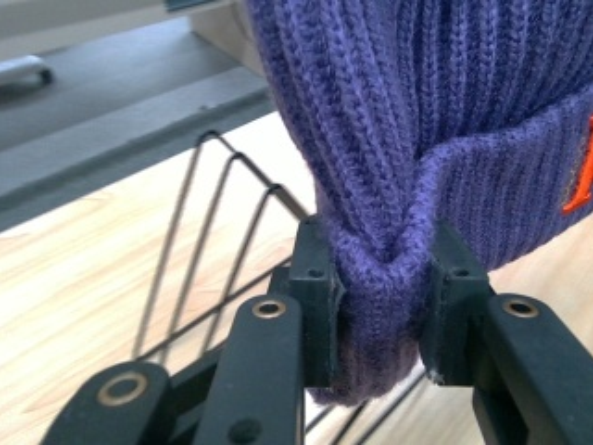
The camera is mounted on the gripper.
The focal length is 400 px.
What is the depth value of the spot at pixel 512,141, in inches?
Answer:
3.6 inches.
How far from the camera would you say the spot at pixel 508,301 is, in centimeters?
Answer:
6.8 centimeters.
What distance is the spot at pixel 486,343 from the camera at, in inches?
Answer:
2.6 inches.
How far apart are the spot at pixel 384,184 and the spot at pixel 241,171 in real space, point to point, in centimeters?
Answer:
39.3 centimeters.
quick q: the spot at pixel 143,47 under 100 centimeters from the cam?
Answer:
No.
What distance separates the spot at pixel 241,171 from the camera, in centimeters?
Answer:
46.4 centimeters.
